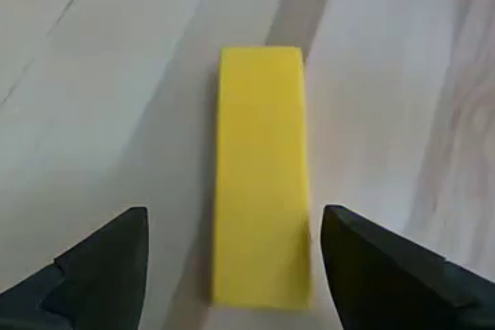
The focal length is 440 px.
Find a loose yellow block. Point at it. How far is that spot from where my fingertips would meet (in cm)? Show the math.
Where the fingertips would meet: pixel (234, 227), depth ≈ 10.9 cm
Loose yellow block: pixel (261, 175), depth ≈ 11.7 cm
Forward = object depth - fingertip depth = 11.7 - 10.9 = 0.8 cm
Right of the fingertips ≈ 0.8 cm
Down from the fingertips ≈ -1.3 cm
Straight-line distance = √(forward² + right² + down²) = √(0.8² + 0.8² + (-1.3)²) = 1.7 cm
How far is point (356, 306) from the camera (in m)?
0.087
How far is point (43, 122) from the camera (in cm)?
14.5
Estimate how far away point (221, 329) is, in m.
0.119
